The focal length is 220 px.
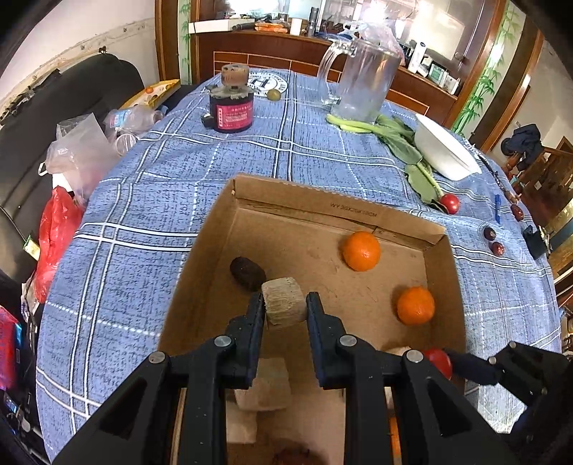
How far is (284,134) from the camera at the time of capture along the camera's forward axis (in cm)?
26.6

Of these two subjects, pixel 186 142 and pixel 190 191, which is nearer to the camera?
pixel 190 191

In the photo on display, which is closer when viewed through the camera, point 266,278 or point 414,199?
point 266,278

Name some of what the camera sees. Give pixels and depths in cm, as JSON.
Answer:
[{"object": "pale chunk", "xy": [284, 301], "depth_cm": 10.9}]

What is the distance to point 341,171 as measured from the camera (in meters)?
0.242

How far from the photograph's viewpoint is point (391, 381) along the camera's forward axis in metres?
0.062

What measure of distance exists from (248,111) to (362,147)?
0.164 meters

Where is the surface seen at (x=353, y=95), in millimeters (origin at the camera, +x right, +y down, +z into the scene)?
(104, -222, 271)

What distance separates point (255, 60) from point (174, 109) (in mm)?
678

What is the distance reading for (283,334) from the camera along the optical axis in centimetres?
14.2

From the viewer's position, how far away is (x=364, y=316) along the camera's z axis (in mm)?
156

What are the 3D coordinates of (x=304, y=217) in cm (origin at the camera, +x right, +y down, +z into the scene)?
(1.7, -2.0, 19.1)

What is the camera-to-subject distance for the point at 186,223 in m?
0.179

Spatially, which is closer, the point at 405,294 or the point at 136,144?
the point at 405,294

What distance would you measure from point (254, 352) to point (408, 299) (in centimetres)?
12.7

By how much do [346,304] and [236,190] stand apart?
125 millimetres

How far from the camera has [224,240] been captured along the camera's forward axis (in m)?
0.172

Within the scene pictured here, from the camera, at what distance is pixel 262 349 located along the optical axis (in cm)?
13.5
